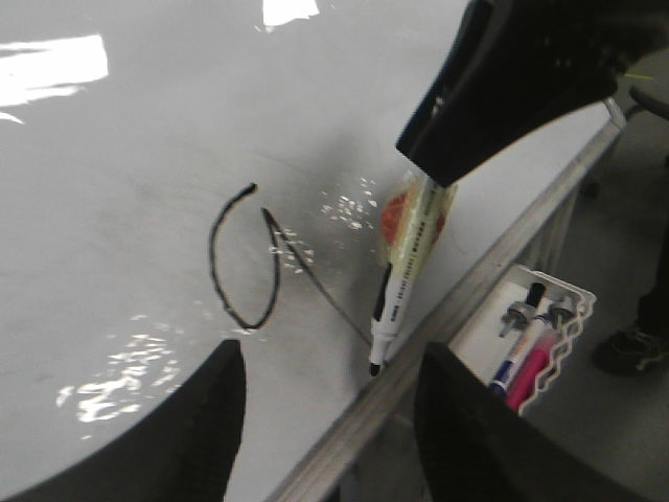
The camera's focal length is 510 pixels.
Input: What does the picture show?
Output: A marker is held up to a whiteboard that has a dark zigzag line on it.
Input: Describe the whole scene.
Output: A black device holds a white and black marker near a glossy whiteboard with a dark zigzag line drawn on it. A metal rail runs along the board's edge, and a white holder with several markers sits beside it. Two dark gripper fingers show at the bottom.
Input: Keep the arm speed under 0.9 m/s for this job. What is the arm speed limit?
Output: 0.9 m/s
Input: How far apart, point to point, are the marker at column 402, row 281 and the spot at pixel column 274, row 451?
Output: approximately 3.7in
Input: What's the 3D distance the ledge at column 460, row 314 to the white rack at column 570, row 299?
Output: approximately 11.2in
Input: Range to the ledge at column 460, row 314?
Output: approximately 12.6in
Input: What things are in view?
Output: Whiteboard, markers, white holder, metal rail, black gripper
Input: I wonder if the marker at column 402, row 281 is further away from the camera than the white rack at column 570, row 299. Yes or no?
Output: no
